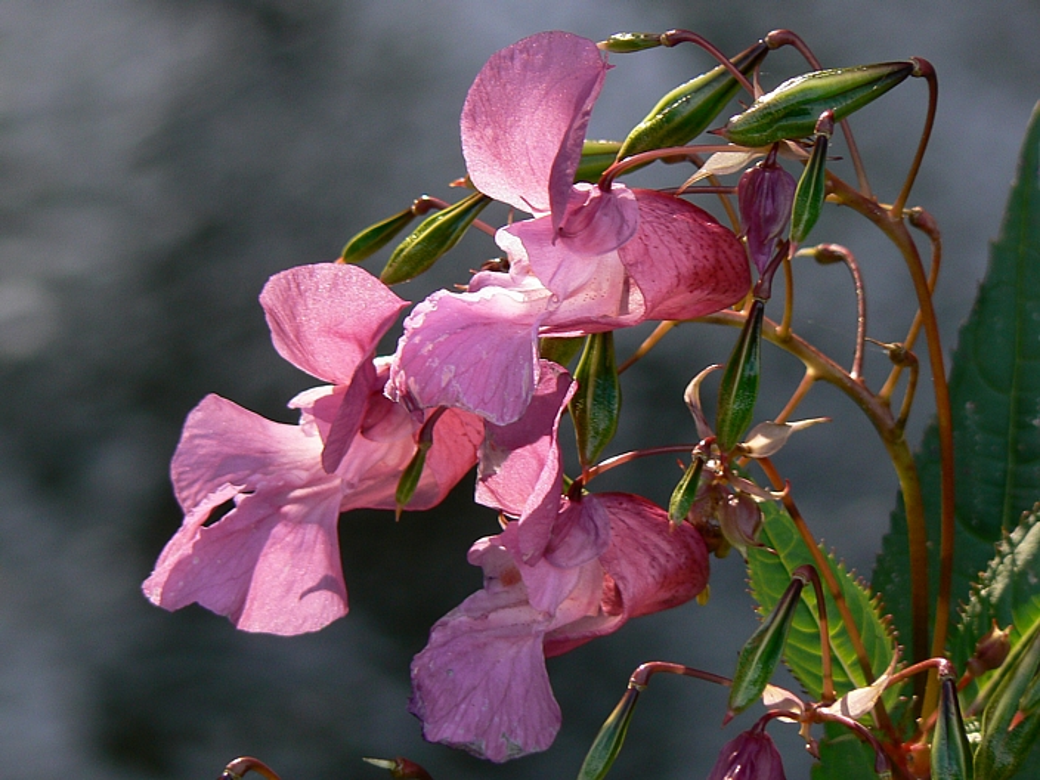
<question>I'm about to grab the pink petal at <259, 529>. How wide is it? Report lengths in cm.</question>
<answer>2 cm</answer>
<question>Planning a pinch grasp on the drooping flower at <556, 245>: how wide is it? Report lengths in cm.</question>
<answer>3 cm</answer>
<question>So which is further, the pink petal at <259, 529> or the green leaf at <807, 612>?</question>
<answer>The green leaf</answer>
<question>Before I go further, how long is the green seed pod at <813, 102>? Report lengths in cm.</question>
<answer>2 cm</answer>
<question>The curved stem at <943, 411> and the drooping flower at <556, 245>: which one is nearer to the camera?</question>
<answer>The drooping flower</answer>
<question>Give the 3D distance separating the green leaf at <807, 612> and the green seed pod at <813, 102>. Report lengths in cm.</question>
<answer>8 cm</answer>
